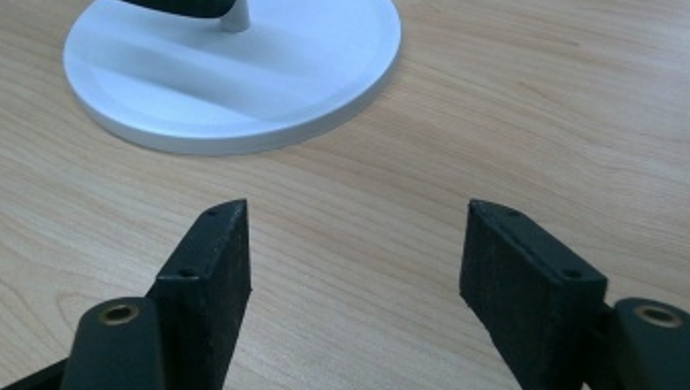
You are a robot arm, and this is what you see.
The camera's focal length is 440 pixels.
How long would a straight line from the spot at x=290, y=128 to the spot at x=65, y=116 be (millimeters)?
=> 130
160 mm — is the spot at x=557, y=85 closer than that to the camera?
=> no
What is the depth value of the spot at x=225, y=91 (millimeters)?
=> 237
